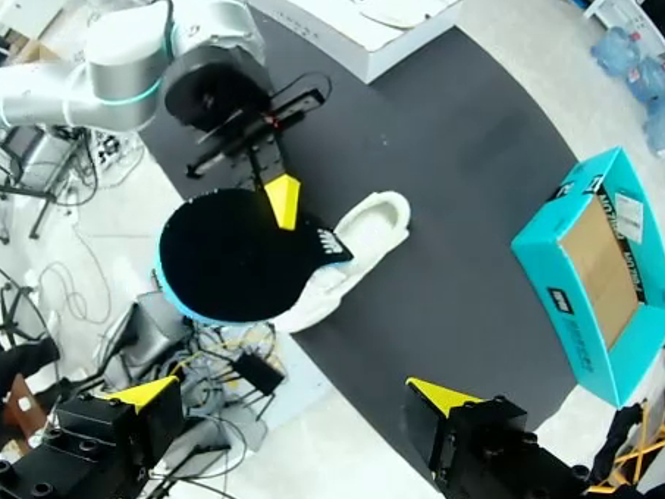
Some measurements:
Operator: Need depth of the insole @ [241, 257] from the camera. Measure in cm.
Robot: Approx. 17.4cm.
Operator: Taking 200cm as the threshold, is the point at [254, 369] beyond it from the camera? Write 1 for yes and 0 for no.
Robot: 0
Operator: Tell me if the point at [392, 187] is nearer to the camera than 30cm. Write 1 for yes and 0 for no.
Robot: 0
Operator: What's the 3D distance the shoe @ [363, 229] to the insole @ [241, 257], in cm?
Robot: Approx. 32.4cm.
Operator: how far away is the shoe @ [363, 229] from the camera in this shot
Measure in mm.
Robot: Approx. 480mm.
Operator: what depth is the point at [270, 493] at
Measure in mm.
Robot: Approx. 1290mm.
